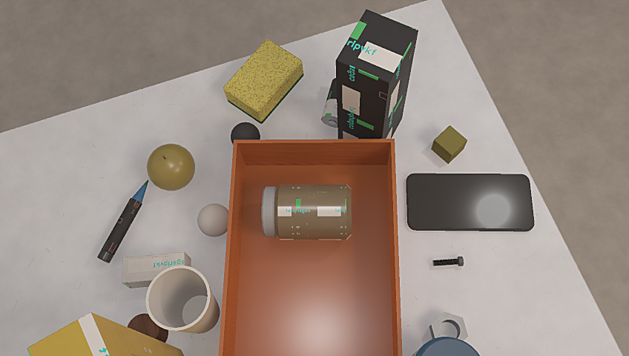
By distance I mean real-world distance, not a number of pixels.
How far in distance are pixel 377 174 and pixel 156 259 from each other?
304 mm

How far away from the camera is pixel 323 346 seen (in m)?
0.732

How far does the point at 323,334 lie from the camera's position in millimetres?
737

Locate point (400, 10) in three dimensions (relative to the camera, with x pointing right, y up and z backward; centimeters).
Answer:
(12.8, 25.0, -90.8)

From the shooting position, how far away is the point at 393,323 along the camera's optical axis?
717 millimetres

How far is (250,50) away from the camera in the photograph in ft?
5.315

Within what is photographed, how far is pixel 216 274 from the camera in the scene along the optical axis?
2.539 ft

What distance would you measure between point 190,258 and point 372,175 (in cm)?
26.1

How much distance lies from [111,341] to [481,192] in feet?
1.629

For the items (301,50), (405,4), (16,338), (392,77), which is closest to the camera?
(392,77)

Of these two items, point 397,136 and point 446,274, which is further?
point 397,136

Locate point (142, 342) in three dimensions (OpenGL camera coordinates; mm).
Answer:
(-165, -158, -583)

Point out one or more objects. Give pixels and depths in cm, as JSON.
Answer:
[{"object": "box", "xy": [149, 267], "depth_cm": 74.7}, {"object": "bolt", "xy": [449, 262], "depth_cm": 75.6}]

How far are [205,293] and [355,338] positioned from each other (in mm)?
191

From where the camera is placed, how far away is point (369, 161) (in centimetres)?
80.4

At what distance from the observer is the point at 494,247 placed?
0.769 meters

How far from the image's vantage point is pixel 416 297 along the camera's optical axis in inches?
29.56

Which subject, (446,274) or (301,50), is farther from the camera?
(301,50)
